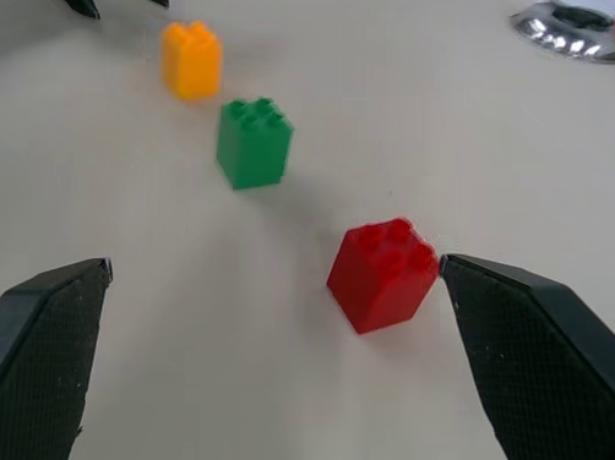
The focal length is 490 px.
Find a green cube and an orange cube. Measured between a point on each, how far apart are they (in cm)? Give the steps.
Green cube: at (254, 140), depth: about 25.4 cm
Orange cube: at (191, 54), depth: about 31.8 cm
Gap across the image: about 8.1 cm
Depth gap = 31.8 - 25.4 = 6.4 cm
Distance = sqrt(gap across the image^2 + depth gap^2) = sqrt(8.1^2 + 6.4^2) = 10.3 cm
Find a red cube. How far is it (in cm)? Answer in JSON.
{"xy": [384, 272], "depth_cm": 19.6}
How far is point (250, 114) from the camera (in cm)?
25.8
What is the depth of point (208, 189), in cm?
27.5
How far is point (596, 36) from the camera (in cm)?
54.3
